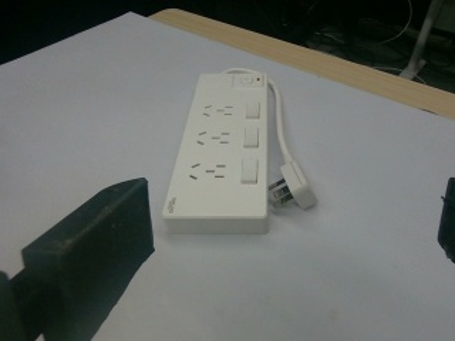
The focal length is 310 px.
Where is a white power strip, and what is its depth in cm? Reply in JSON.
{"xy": [216, 202], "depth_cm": 25.6}
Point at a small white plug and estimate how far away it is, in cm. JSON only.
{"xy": [289, 188], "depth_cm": 25.7}
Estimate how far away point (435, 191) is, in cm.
29.1
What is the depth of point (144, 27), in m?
0.541
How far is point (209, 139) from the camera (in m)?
0.307
